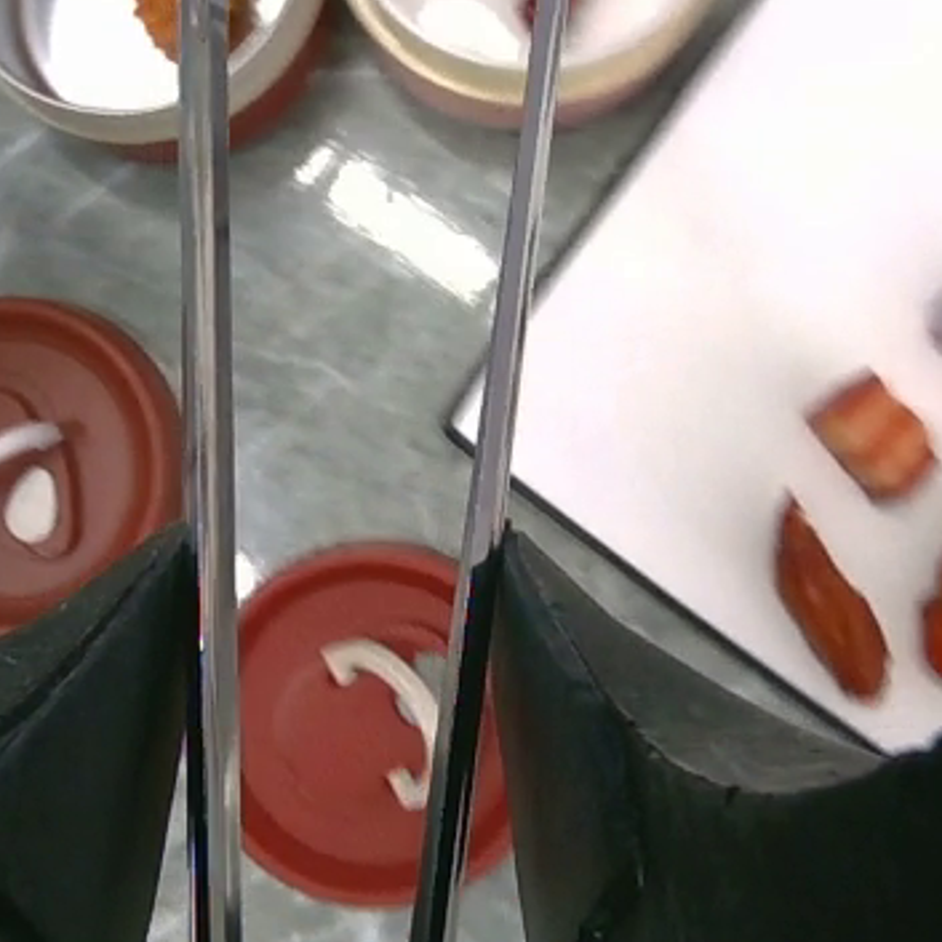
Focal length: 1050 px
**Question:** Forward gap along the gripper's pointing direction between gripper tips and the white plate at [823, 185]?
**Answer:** 7.3 in

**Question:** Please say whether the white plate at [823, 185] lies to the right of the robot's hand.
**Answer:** yes

